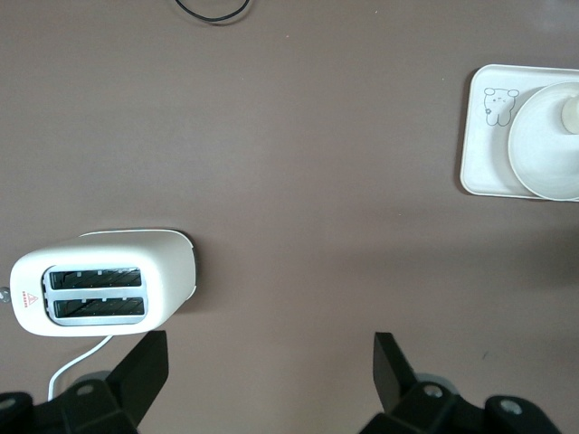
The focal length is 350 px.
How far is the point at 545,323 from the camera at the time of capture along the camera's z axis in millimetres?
647

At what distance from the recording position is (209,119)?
1.998ft

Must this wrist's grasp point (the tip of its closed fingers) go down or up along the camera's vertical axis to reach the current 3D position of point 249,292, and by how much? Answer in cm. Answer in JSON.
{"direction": "down", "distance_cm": 6.9}

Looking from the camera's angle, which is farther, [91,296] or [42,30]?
[42,30]

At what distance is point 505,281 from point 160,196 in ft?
2.117

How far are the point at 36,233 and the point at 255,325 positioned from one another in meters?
0.434

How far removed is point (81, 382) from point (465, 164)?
643mm

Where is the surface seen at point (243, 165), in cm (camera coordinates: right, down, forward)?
(-8.5, -9.8, 61.8)

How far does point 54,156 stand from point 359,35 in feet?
1.881

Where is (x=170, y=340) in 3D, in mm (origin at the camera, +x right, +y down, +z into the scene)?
(-229, 225, 657)

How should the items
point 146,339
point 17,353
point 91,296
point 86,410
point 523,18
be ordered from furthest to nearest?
point 17,353, point 523,18, point 91,296, point 146,339, point 86,410

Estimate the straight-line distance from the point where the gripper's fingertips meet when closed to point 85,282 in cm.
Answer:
45.6

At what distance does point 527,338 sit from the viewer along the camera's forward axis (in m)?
0.651

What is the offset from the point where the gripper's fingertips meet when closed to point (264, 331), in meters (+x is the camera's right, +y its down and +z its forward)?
(-0.041, 0.144, 0.489)

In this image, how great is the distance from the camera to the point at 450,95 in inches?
23.71

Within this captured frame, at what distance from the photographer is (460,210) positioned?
625 millimetres

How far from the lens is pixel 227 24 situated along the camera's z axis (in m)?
0.590

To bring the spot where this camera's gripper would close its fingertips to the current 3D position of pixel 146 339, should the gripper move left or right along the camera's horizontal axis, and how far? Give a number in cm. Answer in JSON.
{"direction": "left", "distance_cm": 4.9}

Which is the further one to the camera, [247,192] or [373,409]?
[373,409]

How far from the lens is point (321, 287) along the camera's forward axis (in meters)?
0.643

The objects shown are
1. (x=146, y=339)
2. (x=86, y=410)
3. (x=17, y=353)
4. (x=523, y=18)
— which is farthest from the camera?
(x=17, y=353)

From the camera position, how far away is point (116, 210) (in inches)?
24.73

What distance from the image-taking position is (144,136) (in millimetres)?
613

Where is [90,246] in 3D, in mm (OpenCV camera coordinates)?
(-287, 36, 497)

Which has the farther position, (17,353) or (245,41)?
(17,353)

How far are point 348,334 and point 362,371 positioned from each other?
0.259 ft

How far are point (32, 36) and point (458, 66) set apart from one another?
28.72 inches
